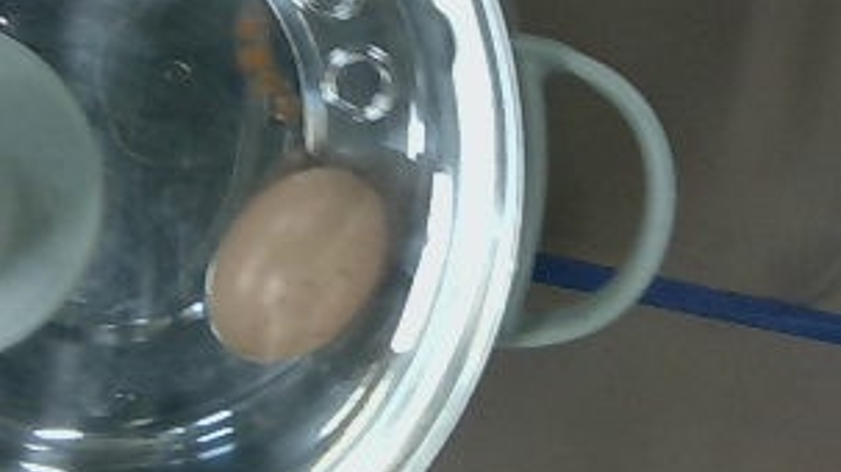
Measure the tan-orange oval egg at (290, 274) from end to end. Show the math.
Actual span: about 5.6 cm
Opposite edges: (230, 350), (365, 181)
Span in the image = sqrt((365 - 230)^2 + (350 - 181)^2) = 216 px
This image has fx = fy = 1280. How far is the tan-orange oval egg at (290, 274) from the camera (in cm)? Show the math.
Distance from the camera = focal length * actual span / span in the image = 1280 * 5.6 / 216 = 33.2 cm
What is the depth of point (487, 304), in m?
0.28
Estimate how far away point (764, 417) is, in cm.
41.3
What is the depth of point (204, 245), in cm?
35.3
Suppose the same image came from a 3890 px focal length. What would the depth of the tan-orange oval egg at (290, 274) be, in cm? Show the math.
Distance from the camera = focal length * actual span / span in the image = 3890 * 5.6 / 216 = 100.9 cm
